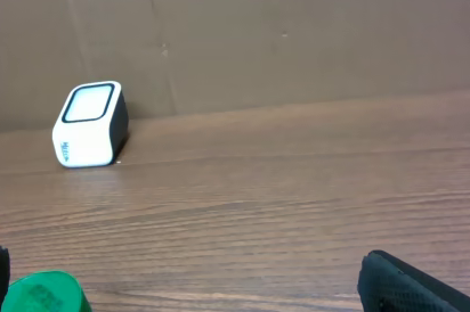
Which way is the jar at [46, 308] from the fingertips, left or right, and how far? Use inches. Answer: 3.2in left, approximately.
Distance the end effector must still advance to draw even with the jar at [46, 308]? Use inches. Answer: Roughly 3.2in ahead of the tips.
